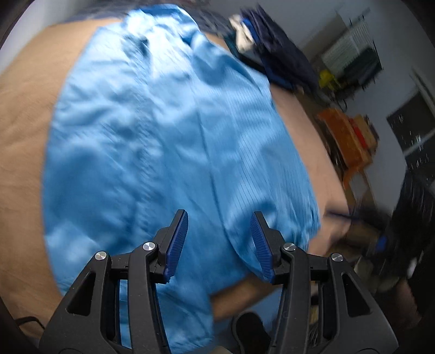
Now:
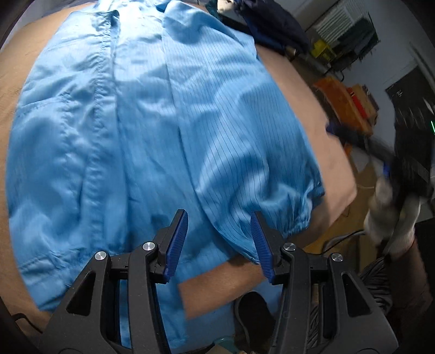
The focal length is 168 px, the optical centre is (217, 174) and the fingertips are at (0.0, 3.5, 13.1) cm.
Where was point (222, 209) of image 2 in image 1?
[243, 240]
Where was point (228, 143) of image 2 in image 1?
[249, 189]
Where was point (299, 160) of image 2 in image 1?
[301, 201]
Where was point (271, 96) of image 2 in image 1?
[283, 145]
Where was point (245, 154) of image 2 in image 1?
[262, 199]
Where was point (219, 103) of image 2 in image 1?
[242, 152]
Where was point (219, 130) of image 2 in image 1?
[242, 177]
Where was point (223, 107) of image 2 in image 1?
[245, 156]
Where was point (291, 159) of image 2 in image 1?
[296, 200]
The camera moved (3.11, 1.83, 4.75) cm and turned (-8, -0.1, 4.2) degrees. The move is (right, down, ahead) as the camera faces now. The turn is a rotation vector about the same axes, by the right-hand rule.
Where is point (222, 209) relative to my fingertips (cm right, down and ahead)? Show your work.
Match in image 1: (243, 240)
Lens distortion: too large to triangulate
Estimated depth ≈ 15.3 cm
Right of the camera = (x − centre x) × depth / focal length = (222 − 217) × 15.3 / 168 = 0.5 cm
Down from the camera = (y − centre y) × depth / focal length = (209 − 174) × 15.3 / 168 = 3.2 cm
Offset = (right, down, depth) − fingertips = (0.5, 3.2, 15.3) − (0.0, 3.5, 13.1) = (0.5, -0.3, 2.2) cm
Between the fingers? no
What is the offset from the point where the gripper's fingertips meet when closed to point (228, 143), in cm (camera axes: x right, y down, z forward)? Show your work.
Match in image 1: (249, 189)
Lens distortion: small
Corrected for the turn = (249, 189) rotated by (8, 0.1, -4.2) degrees = (249, 163)
Shift in x = 249 − 228 = 21 px
Pixels from centre = 249 − 217 = 32 px
Depth = (focal length × move right − pixels from centre × move ahead) / shift = (168 × 3.11 − 32 × 4.75) / 21 = (522.48 − 152) / 21 = 370.48 / 21 = 17.6 cm
Right of the camera = (x − centre x) × depth / focal length = (228 − 217) × 17.6 / 168 = 1.2 cm
Down from the camera = (y − centre y) × depth / focal length = (143 − 174) × 17.6 / 168 = -3.2 cm
Offset = (right, down, depth) − fingertips = (1.2, -3.2, 17.6) − (0.0, 3.5, 13.1) = (1.2, -6.7, 4.5) cm
Between the fingers? no
